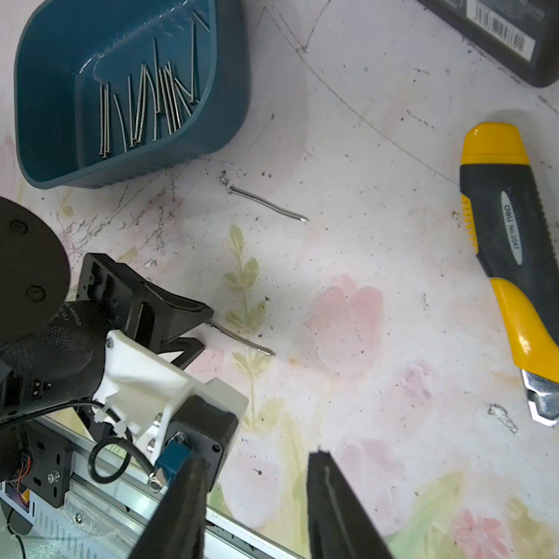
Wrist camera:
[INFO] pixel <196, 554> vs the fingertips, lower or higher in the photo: lower
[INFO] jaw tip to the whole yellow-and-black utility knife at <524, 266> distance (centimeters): 18
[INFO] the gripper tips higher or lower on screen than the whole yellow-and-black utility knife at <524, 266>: lower
